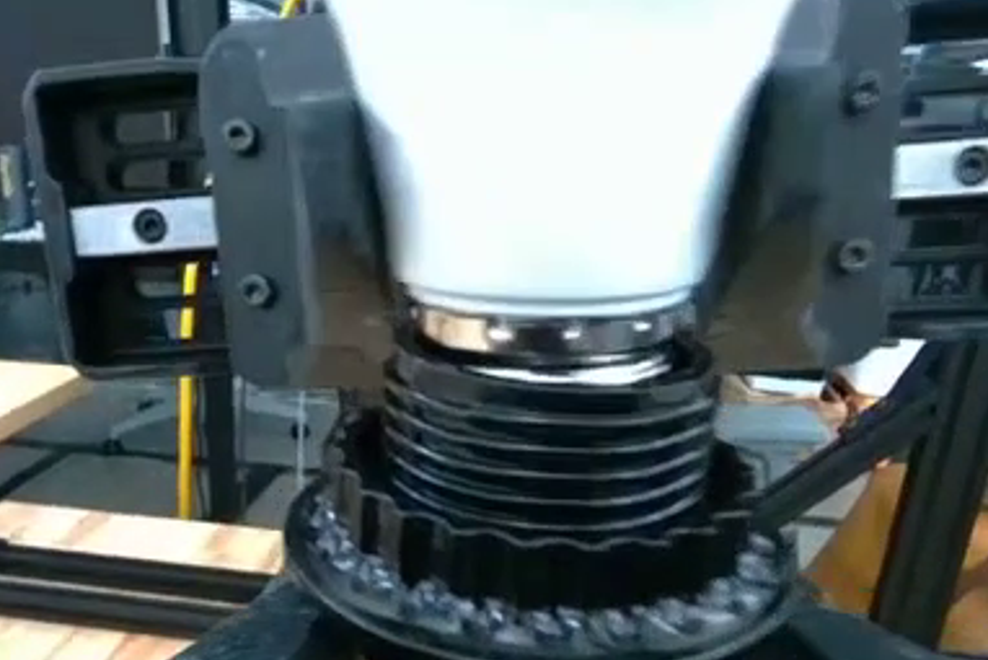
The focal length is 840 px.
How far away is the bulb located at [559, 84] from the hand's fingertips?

6.5 centimetres

